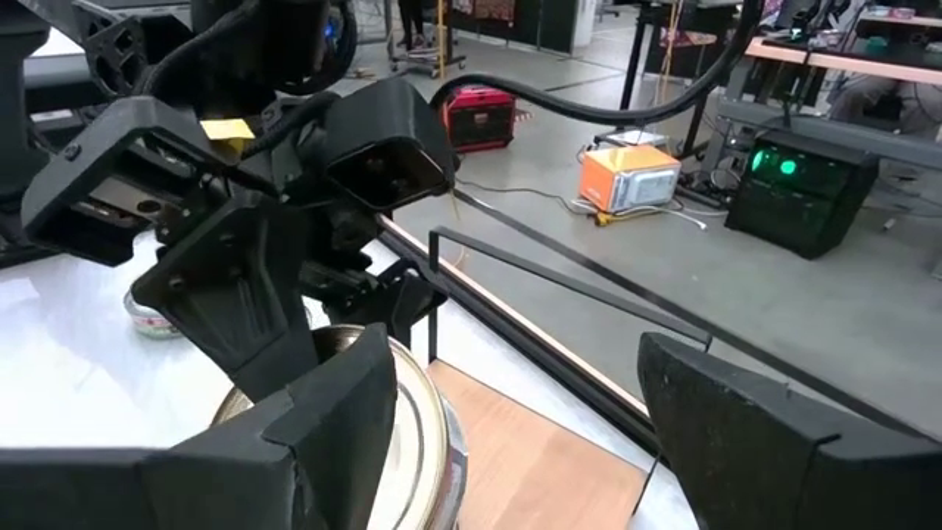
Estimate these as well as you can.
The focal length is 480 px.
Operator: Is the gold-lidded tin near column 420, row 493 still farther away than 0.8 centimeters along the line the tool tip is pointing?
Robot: yes
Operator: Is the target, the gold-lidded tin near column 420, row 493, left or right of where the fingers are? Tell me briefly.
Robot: Going by the photo, left.
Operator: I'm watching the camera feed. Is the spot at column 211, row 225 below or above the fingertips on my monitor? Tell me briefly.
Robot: In the shot, the spot at column 211, row 225 is above the fingertips.
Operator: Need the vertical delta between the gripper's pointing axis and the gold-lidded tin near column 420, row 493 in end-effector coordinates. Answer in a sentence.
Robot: Go 7 centimeters down.
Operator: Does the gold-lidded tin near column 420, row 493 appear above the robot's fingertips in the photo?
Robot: No.
